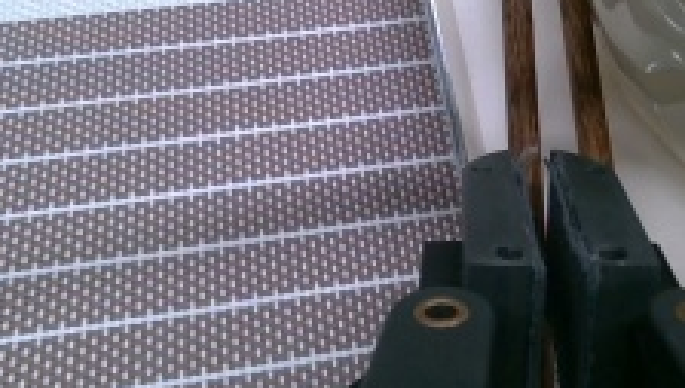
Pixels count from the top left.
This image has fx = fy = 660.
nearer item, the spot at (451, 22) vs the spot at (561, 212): the spot at (561, 212)
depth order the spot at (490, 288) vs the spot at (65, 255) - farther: the spot at (65, 255)
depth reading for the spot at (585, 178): 8.9 cm
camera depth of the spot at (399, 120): 14.7 cm
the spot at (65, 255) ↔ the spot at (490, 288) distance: 9.5 cm
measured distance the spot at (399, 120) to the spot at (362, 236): 2.8 cm
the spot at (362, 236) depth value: 13.6 cm
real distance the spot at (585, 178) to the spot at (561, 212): 0.8 cm
